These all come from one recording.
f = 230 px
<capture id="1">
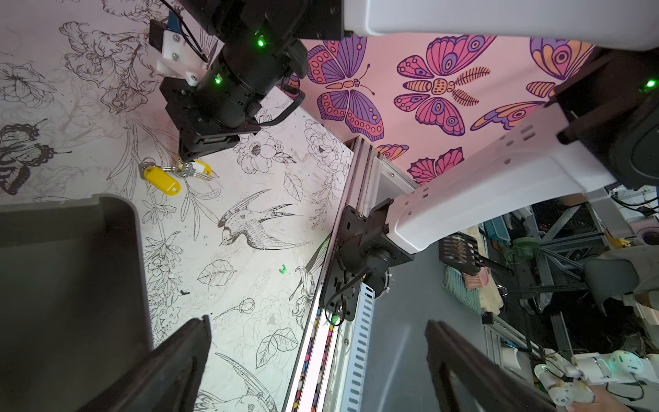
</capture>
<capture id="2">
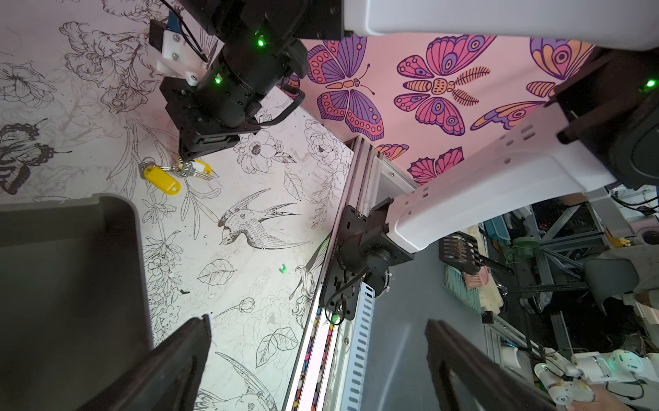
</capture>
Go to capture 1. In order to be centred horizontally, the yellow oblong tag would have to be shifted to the right.
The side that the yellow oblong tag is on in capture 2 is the left.
